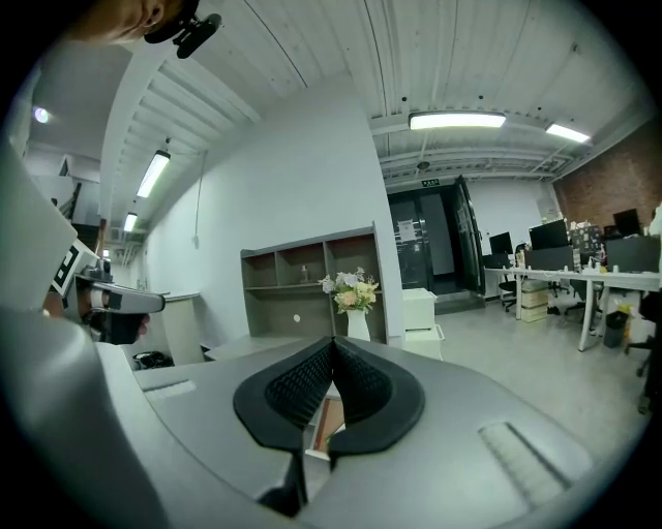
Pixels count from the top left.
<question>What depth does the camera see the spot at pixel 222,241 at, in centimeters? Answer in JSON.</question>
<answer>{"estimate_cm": 120.9}</answer>
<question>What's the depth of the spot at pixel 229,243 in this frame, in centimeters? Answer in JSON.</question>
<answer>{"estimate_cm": 117.5}</answer>
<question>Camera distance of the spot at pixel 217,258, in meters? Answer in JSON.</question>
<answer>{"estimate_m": 1.231}</answer>
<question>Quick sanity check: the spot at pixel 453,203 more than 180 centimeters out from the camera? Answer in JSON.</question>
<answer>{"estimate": true}</answer>
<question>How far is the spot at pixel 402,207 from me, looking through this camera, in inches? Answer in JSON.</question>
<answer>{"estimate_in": 125.5}</answer>
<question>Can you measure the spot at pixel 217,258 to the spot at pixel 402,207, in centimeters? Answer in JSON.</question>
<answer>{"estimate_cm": 347.5}</answer>
